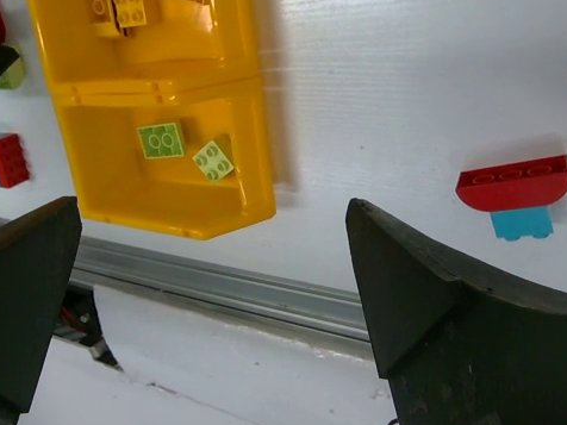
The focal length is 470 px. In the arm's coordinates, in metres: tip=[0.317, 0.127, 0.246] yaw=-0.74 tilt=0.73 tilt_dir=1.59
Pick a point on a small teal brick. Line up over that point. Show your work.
Small teal brick: at (513, 224)
Going straight down, the gripper lands at: (391, 77)
Error right in the picture ≈ 0.093 m
Error up in the picture ≈ -0.079 m
Picture right, in the arm's axes = (cos(yaw), sin(yaw)) = (cos(-0.74), sin(-0.74)) = (0.738, -0.674)
Picture up, in the arm's axes = (-sin(yaw), cos(yaw)) = (0.674, 0.738)
Move = error right * picture right + error up * picture up = 0.093 * (0.738, -0.674) + (-0.079) * (0.674, 0.738) = (0.015, -0.121) m
New position = tip + move = (0.317, 0.127) + (0.015, -0.121) = (0.332, 0.006) m
Distance to move = sqrt(0.015^2 + (-0.121)^2) = 0.122 m
Lined up already (within 0.02 m)? 0.122 >= 0.02, so no
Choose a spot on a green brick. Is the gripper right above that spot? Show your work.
Green brick: at (162, 141)
Going straight down, the gripper lands at: (391, 77)
Error right in the picture ≈ -0.192 m
Error up in the picture ≈ -0.078 m
Picture right, in the arm's axes = (cos(yaw), sin(yaw)) = (cos(-0.74), sin(-0.74)) = (0.738, -0.674)
Picture up, in the arm's axes = (-sin(yaw), cos(yaw)) = (0.674, 0.738)
Move = error right * picture right + error up * picture up = -0.192 * (0.738, -0.674) + (-0.078) * (0.674, 0.738) = (-0.194, 0.072) m
New position = tip + move = (0.317, 0.127) + (-0.194, 0.072) = (0.123, 0.199) m
Distance to move = sqrt((-0.194)^2 + 0.072^2) = 0.207 m
Lined up (within 0.02 m)? 0.207 >= 0.02, so no
